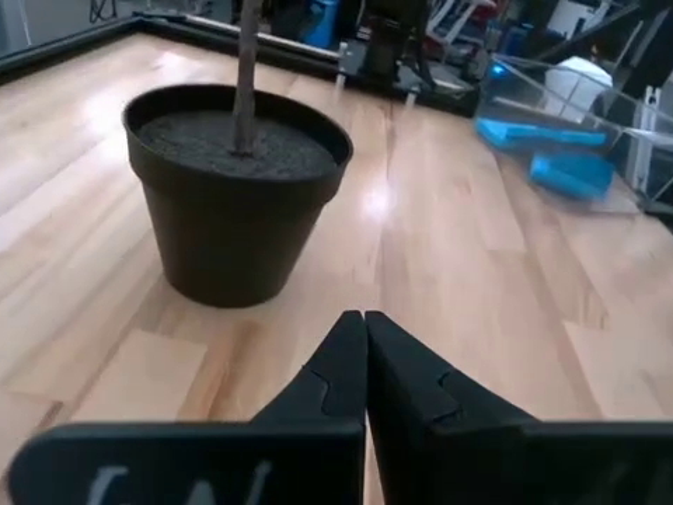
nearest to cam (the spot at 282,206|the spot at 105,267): spot at 282,206
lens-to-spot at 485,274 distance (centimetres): 36.6
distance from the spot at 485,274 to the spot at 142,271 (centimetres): 25.5
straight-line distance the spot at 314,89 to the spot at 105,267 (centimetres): 45.2
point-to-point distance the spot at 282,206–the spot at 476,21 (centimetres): 395.3
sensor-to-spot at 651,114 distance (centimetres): 55.0
